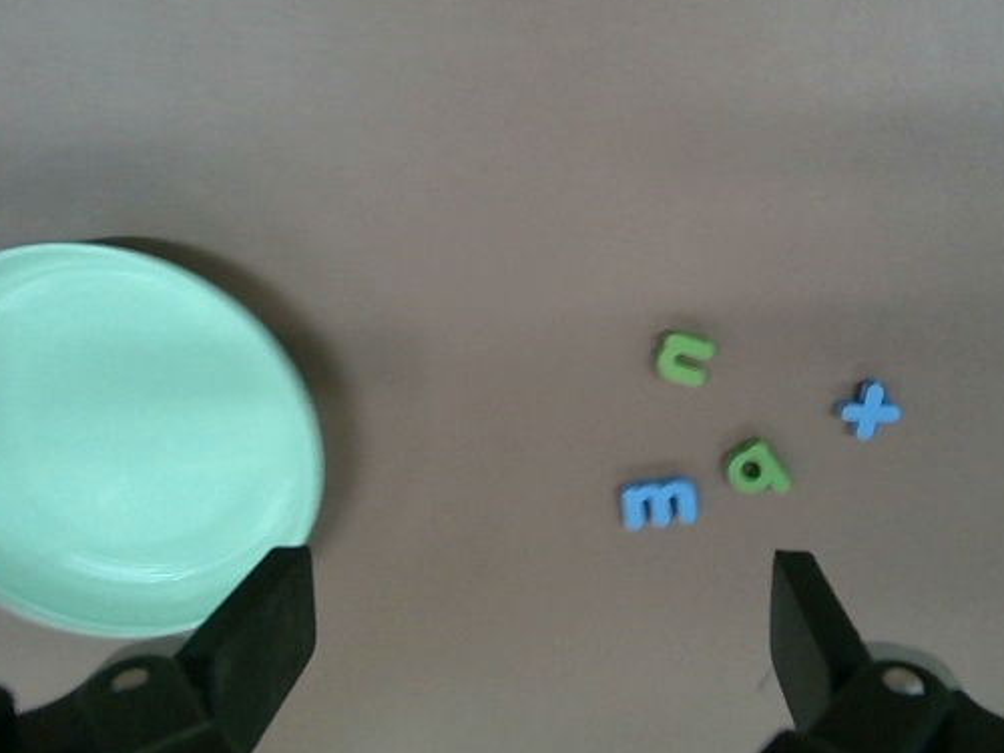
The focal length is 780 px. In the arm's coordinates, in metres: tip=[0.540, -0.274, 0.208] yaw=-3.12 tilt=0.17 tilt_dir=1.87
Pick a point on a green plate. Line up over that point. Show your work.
Green plate: pixel (113, 438)
Where the gripper would land: (547, 319)
Offset right in the image ≈ -0.213 m
Offset up in the image ≈ -0.053 m
Image right, in the arm's axes = (cos(yaw), sin(yaw)) = (cos(-3.12), sin(-3.12)) = (-1.000, -0.022)
Image up, in the arm's axes = (-sin(yaw), cos(yaw)) = (0.022, -1.000)
Move = offset right × image right + offset up × image up = -0.213 × (-1.000, -0.022) + (-0.053) × (0.022, -1.000) = (0.212, 0.058) m
Target = tip + move = (0.540, -0.274) + (0.212, 0.058) = (0.752, -0.216) m
Length of the move = √(0.212² + 0.058²) = 0.220 m
Lined up before the move (within 0.02 m)? 0.220 ≥ 0.02, so no
